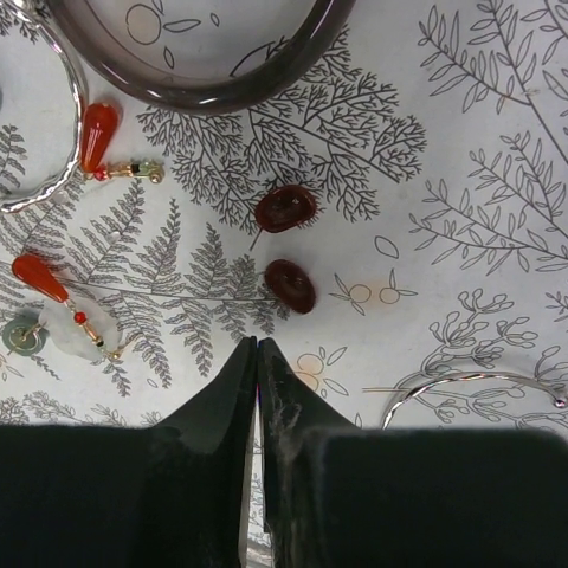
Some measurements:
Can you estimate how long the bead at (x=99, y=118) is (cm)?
1.8
